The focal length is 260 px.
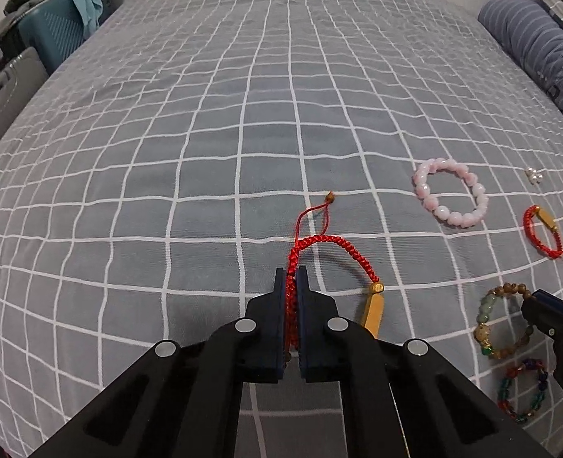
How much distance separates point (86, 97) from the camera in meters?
0.279

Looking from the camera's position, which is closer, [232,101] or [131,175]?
[131,175]

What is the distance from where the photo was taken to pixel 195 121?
0.731 ft

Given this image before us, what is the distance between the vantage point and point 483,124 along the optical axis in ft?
0.778

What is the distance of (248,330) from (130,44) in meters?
0.656

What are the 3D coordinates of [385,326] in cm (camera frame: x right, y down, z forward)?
(6.1, 5.9, 13.5)

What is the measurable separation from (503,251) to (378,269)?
12.4 cm

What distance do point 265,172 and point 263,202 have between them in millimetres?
27

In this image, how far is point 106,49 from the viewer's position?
0.406 metres

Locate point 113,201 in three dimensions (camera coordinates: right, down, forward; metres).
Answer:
(-0.139, -0.021, 0.178)

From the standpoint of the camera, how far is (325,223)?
6.61 inches

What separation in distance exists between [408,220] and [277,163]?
0.108 meters

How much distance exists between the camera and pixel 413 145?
0.676 feet

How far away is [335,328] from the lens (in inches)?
2.75

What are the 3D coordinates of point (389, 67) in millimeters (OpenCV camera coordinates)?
(159, -237, 298)

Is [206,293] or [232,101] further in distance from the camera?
[232,101]

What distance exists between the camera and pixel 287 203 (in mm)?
176

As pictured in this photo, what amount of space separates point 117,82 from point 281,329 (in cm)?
42.3

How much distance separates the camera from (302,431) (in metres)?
0.109

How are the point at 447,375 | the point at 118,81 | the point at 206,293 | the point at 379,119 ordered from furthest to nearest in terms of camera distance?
the point at 118,81
the point at 379,119
the point at 206,293
the point at 447,375

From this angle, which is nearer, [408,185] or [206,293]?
[206,293]

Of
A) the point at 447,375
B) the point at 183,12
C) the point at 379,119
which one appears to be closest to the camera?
the point at 447,375

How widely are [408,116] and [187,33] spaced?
18.55 inches
